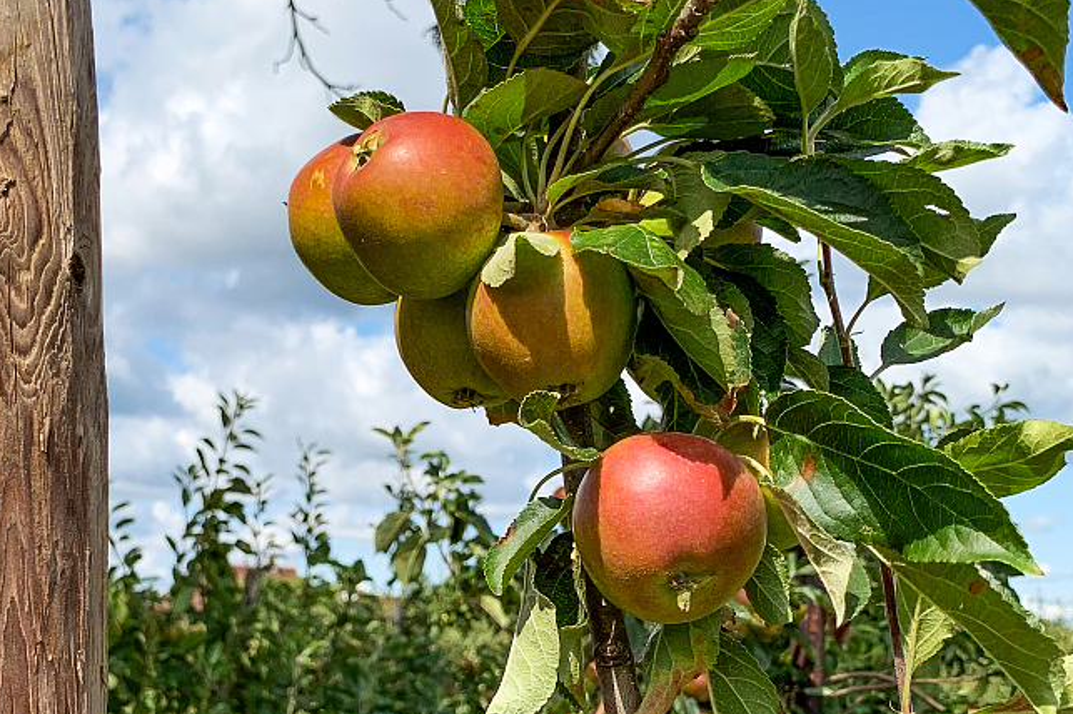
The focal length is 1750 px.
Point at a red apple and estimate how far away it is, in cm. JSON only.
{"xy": [669, 526], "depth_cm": 60.7}
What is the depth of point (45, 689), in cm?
68.7
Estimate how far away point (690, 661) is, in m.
0.68
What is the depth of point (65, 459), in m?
0.70
